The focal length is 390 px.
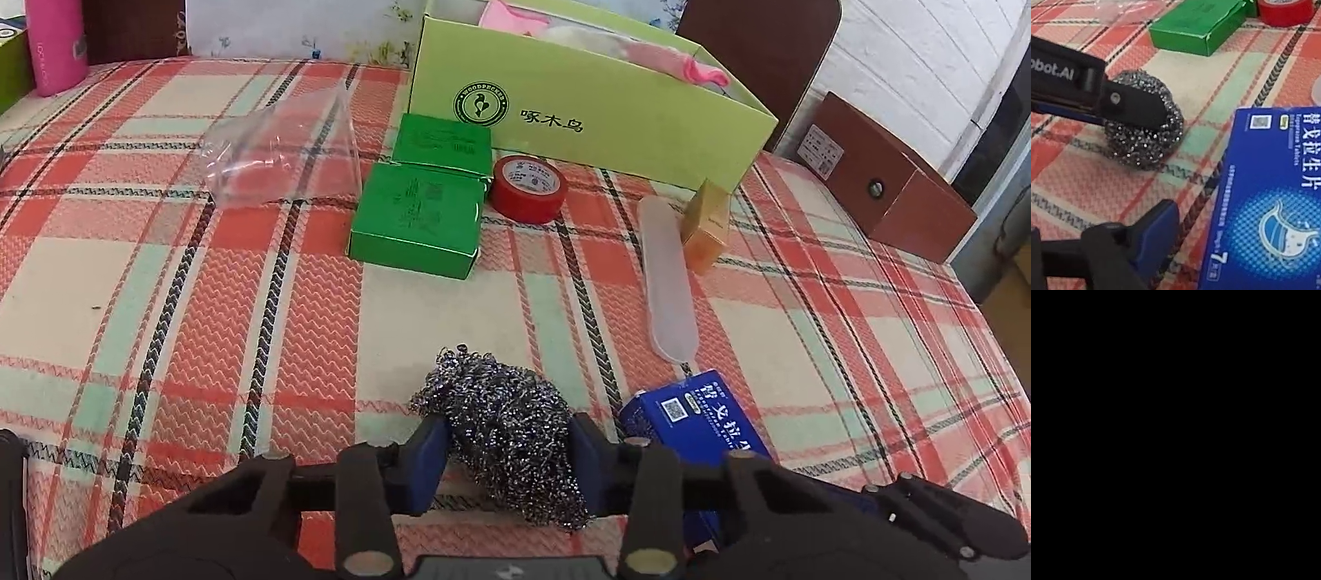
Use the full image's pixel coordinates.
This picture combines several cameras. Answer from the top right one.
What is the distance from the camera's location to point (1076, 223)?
0.207 metres

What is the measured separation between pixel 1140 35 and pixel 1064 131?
0.134 m

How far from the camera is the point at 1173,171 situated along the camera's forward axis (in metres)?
0.215

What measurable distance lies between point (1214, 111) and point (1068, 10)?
1.037 feet

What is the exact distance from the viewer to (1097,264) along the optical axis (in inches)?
3.18

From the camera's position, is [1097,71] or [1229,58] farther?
[1229,58]

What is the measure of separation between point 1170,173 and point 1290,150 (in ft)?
0.284

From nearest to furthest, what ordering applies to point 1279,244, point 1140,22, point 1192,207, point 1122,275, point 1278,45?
1. point 1122,275
2. point 1279,244
3. point 1192,207
4. point 1278,45
5. point 1140,22

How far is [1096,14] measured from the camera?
0.430 metres

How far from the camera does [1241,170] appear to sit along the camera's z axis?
0.141 meters

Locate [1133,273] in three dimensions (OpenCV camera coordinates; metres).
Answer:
(-0.009, 0.026, 0.077)

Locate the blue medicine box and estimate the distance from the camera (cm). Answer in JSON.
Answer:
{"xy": [1281, 208], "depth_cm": 12.4}

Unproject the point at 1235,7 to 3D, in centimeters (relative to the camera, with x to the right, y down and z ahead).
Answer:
(4.6, -11.3, 30.8)

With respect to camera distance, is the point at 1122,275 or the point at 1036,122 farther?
the point at 1036,122

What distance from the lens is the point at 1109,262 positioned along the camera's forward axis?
0.267ft

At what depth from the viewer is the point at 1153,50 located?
32.9 centimetres

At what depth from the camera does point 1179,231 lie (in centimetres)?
18.4

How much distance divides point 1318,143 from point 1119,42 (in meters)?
0.264
